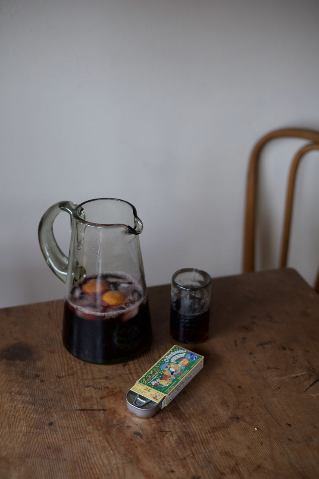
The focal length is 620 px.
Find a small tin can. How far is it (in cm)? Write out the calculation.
Pixel: (163, 382)
Edges: (130, 411), (195, 353)
Span in the image = √((195 − 130)² + (411 − 353)²) = 87 px
True span ≈ 12.5 cm
Depth = focal length × true span ÷ span in the image = 620 × 12.5 ÷ 87 = 89.1 cm
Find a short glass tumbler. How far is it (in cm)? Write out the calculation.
Pixel: (190, 305)
Edges: (189, 343), (191, 268)
Span in the image = √((191 − 189)² + (343 − 268)²) = 75 px
True span ≈ 12.0 cm
Depth = focal length × true span ÷ span in the image = 620 × 12.0 ÷ 75 = 99.2 cm
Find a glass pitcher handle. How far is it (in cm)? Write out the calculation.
Pixel: (50, 239)
Edges: (56, 203), (57, 275)
Span in the image = √((57 − 56)² + (275 − 203)²) = 72 px
True span ≈ 11.2 cm
Depth = focal length × true span ÷ span in the image = 620 × 11.2 ÷ 72 = 96.4 cm
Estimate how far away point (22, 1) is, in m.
1.093
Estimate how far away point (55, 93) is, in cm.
118.4
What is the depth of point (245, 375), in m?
0.937
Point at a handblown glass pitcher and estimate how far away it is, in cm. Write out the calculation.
Pixel: (100, 279)
Edges: (89, 200), (113, 361)
Span in the image = √((113 − 89)² + (361 − 200)²) = 163 px
True span ≈ 24.2 cm
Depth = focal length × true span ÷ span in the image = 620 × 24.2 ÷ 163 = 92.0 cm
